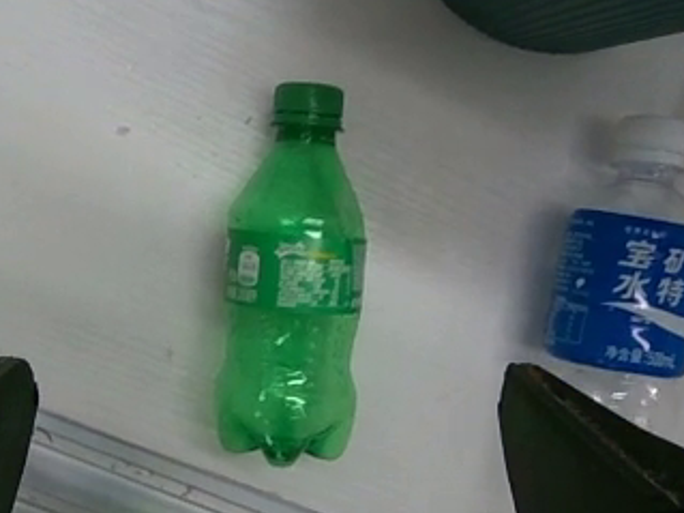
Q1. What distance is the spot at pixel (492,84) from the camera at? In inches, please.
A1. Approx. 16.2 inches

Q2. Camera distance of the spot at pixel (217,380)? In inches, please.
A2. Approx. 14.6 inches

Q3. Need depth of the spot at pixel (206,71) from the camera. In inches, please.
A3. Approx. 15.3 inches

